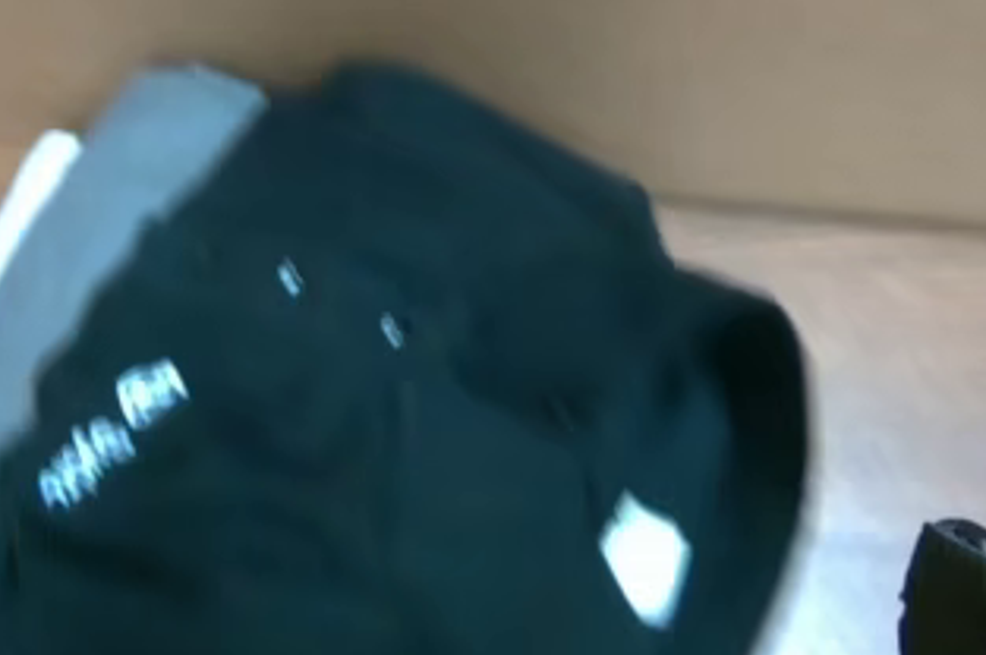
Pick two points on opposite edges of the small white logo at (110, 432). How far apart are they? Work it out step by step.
Actual size ≈ 5.7 cm
Edge pixels: (44, 503), (173, 366)
Size in the image = sqrt((173 - 44)^2 + (503 - 366)^2) = 188 px
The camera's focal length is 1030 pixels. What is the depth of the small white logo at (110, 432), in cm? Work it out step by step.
Distance from the camera = focal length * actual size / size in the image = 1030 * 5.7 / 188 = 31.2 cm
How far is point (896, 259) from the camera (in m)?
0.539
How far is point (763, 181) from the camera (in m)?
0.526
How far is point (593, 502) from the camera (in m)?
0.332
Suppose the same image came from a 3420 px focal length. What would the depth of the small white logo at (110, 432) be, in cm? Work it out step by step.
Distance from the camera = focal length * actual size / size in the image = 3420 * 5.7 / 188 = 103.7 cm
